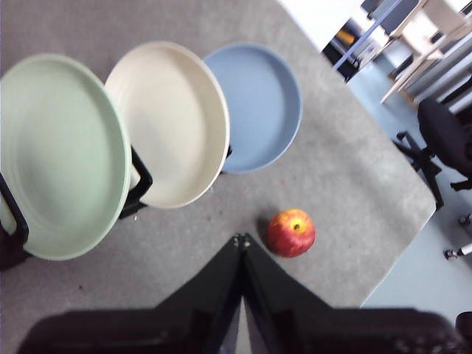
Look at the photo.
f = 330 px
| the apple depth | 49 cm |
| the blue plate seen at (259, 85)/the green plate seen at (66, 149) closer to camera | the green plate |
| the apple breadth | 7 cm |
